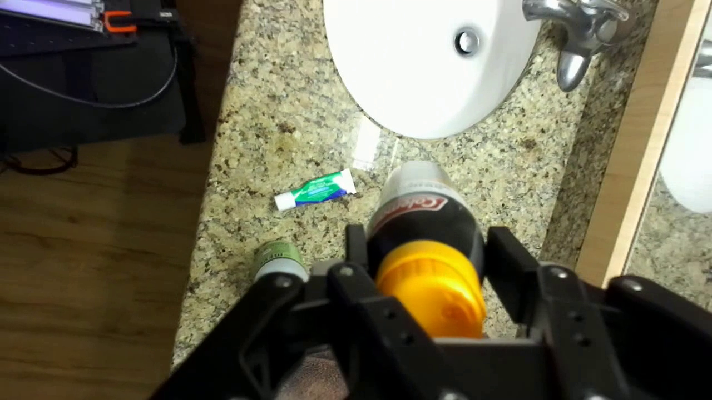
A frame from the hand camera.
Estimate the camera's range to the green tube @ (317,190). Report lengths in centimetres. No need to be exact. about 58 cm
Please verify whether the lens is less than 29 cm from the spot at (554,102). no
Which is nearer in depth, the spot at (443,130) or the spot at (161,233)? the spot at (443,130)
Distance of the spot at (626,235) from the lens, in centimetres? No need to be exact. about 55 cm
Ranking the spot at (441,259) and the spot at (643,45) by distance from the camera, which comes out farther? the spot at (643,45)
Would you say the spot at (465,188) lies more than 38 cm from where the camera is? yes
